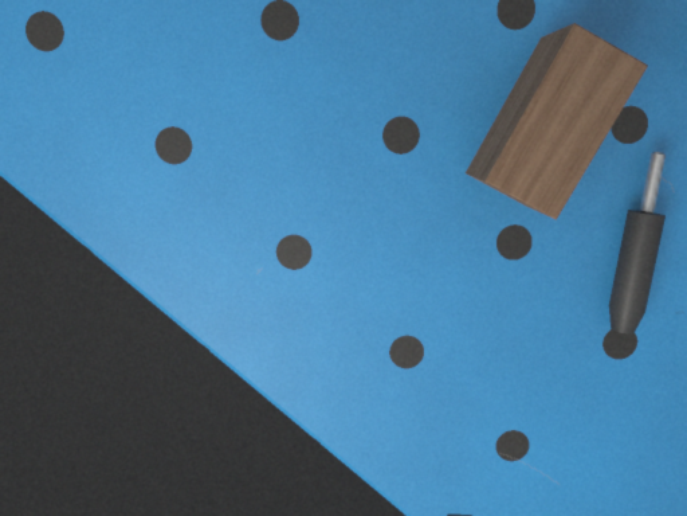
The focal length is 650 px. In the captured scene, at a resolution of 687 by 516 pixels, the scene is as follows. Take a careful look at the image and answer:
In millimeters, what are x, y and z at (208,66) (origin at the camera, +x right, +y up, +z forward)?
(-40, 56, 192)

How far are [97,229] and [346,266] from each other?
3.06 inches

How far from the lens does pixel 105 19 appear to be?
0.19m

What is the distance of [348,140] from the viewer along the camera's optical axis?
0.20 m

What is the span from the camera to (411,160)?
197 mm

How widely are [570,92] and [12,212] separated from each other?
0.91 metres

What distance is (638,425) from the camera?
21.5cm

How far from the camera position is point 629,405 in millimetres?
213

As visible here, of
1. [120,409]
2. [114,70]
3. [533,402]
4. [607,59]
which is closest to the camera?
[607,59]

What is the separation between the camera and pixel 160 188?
199 mm

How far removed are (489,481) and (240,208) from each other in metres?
0.12

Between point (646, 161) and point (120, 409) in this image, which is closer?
point (646, 161)

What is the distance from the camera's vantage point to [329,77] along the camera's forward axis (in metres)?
0.19

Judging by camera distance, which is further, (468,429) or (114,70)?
(468,429)

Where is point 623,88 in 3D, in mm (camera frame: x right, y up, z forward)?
(71, 43, 165)

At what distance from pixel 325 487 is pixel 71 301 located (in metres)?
0.47

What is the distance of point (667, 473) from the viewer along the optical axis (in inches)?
8.59
